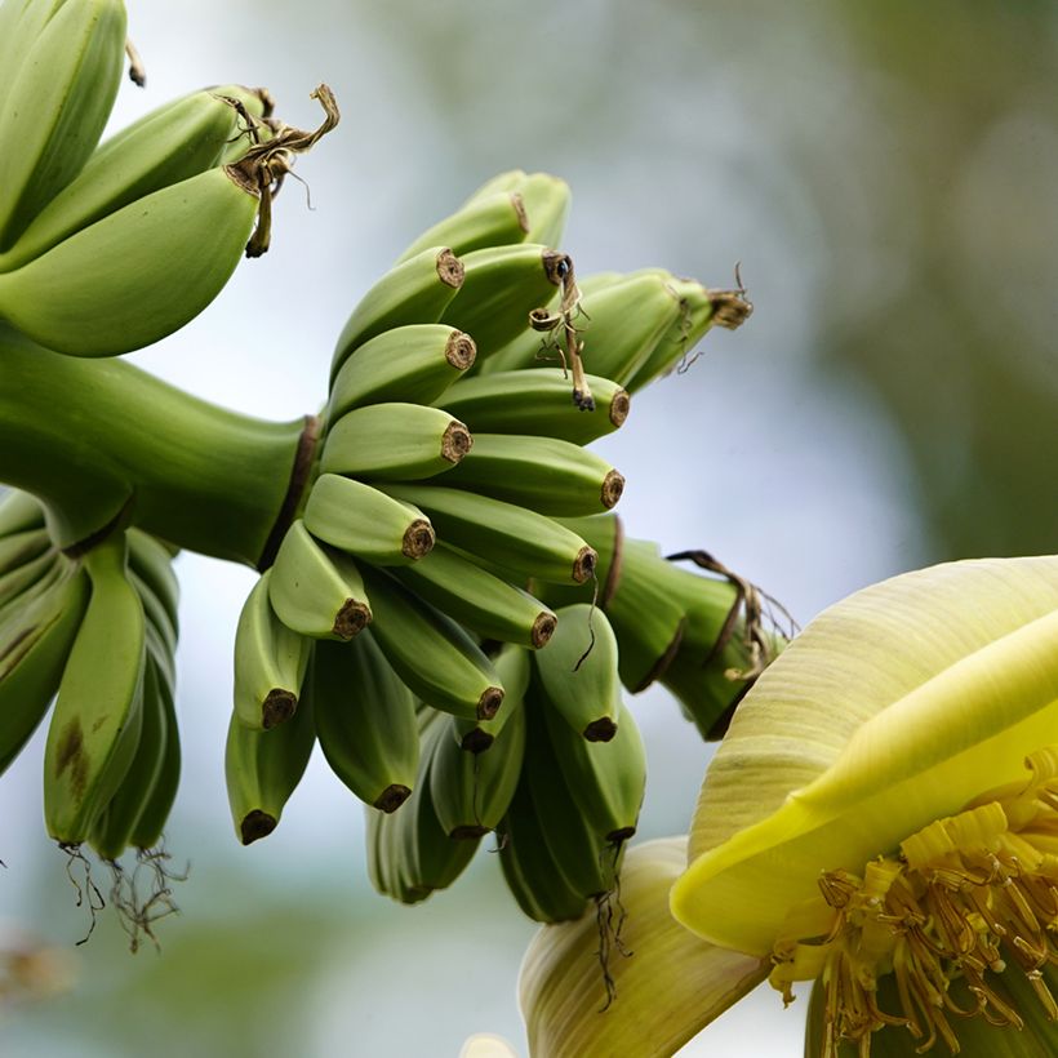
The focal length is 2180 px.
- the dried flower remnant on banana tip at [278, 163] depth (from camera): 0.585 m
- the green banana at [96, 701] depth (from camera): 0.575 m
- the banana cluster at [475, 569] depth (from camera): 0.581 m
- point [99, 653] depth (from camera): 0.583 m
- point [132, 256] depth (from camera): 0.547 m
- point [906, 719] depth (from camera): 0.539 m
